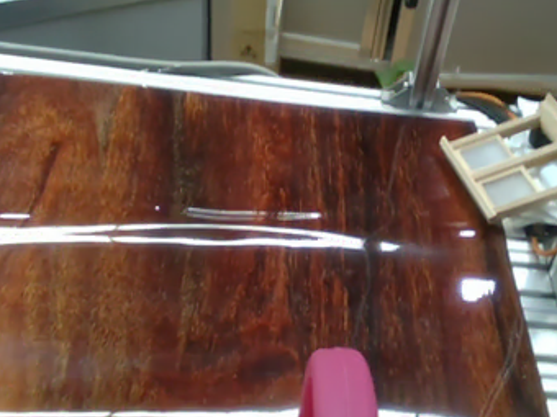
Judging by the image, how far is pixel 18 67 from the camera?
3.047 feet

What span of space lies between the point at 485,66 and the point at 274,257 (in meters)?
1.823

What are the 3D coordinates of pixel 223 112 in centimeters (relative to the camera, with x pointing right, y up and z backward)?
(-6.4, 11.5, -89.8)

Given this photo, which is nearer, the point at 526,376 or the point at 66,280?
the point at 526,376

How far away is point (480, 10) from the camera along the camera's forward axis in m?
2.220

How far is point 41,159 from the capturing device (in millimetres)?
810

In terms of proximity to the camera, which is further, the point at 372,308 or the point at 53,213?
the point at 53,213

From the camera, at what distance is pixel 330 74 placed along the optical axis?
8.011 feet

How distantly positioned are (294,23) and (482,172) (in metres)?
1.671

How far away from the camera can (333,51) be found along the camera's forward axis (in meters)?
2.393

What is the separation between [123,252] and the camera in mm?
720

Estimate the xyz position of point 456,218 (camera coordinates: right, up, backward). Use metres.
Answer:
(0.193, -0.010, -0.790)

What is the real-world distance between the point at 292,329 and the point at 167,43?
801mm

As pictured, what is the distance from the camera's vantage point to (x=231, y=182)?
80.6cm

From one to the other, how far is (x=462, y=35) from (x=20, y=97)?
168.8 centimetres

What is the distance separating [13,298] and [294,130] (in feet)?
1.208

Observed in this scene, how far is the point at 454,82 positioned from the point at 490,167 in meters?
1.581

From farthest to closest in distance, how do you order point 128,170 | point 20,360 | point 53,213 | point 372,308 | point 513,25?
1. point 513,25
2. point 128,170
3. point 53,213
4. point 372,308
5. point 20,360

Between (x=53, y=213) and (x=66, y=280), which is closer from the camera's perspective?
(x=66, y=280)

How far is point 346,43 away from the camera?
2400 mm

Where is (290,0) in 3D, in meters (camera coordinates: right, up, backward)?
(0.040, 0.644, -2.329)

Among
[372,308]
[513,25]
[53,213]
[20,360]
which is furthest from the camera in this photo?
[513,25]

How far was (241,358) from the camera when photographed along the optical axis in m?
0.636
